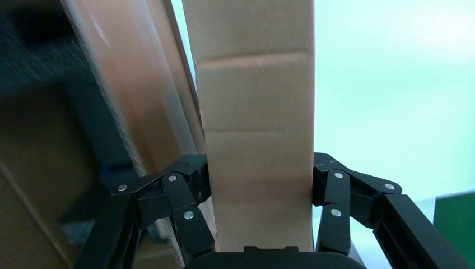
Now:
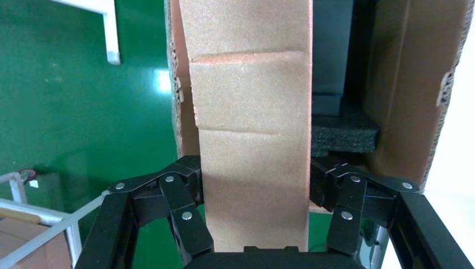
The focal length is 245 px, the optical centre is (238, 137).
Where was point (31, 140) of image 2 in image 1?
out of view
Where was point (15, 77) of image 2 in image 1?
out of view
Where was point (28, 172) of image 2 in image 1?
out of view
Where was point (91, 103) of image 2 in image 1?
out of view
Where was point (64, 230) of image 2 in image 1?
out of view
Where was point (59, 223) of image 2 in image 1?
out of view
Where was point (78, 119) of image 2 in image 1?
out of view
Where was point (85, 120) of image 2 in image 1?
out of view
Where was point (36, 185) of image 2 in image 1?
out of view
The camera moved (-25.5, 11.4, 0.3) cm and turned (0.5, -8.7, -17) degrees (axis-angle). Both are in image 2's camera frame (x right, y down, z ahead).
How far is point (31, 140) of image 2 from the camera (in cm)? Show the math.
Same point in image 1: out of view, so can't triangulate
Depth by eye ≈ 169.5 cm
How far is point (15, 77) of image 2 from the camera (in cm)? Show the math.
Same point in image 1: out of view, so can't triangulate
Depth by eye ≈ 153.4 cm
